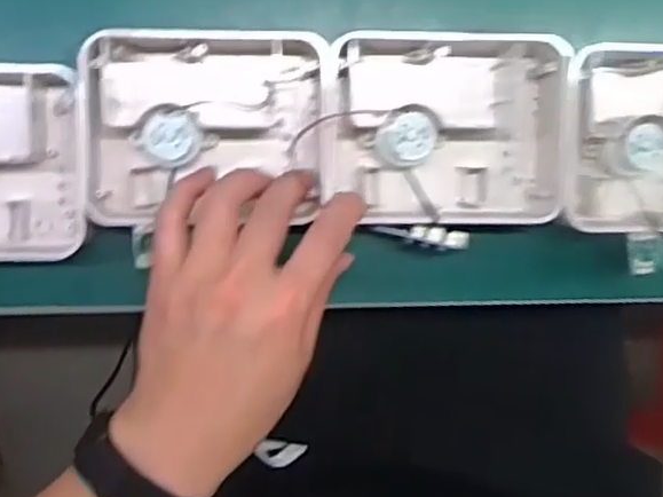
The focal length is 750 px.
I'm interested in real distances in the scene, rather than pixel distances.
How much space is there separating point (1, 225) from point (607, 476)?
413mm

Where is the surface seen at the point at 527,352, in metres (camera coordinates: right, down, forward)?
(0.134, 0.071, 0.528)

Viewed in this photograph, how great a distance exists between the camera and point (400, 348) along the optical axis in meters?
0.53

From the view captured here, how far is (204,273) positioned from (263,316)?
0.04 metres

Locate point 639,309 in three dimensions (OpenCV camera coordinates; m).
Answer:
(0.438, 0.087, 1.101)

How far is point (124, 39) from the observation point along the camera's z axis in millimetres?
376

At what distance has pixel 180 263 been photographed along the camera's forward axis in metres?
0.35

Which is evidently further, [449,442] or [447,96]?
[449,442]

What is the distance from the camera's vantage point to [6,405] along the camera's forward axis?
1.16 m

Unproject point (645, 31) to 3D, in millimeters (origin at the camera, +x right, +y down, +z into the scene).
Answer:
(184, -128, 449)

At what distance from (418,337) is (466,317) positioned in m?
0.04

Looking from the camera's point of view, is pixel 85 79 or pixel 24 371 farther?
pixel 24 371

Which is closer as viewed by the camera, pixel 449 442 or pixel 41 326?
pixel 449 442

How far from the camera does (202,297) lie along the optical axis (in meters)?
0.34

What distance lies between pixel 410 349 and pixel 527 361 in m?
0.08

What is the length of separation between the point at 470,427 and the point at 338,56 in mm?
279

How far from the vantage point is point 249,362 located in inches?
13.39

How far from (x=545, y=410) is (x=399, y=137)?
0.24 m

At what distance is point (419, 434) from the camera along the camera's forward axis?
0.53 meters

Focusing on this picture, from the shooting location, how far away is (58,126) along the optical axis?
0.41 m

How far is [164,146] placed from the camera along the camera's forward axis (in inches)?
15.07

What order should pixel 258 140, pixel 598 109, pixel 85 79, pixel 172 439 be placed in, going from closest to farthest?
pixel 172 439
pixel 85 79
pixel 258 140
pixel 598 109

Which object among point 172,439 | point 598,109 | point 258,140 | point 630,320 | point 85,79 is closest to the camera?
point 172,439
